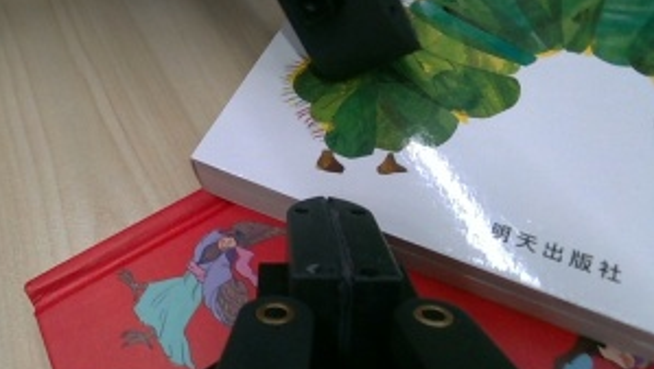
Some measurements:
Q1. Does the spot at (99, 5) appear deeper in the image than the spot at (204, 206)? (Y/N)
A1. Y

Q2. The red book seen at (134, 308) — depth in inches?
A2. 4.2

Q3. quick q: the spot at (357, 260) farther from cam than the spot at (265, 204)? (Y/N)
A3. N

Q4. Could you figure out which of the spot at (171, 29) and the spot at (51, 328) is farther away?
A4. spot at (171, 29)

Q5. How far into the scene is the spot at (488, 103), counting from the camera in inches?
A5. 4.8

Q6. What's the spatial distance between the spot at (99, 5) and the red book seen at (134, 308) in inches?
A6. 5.5

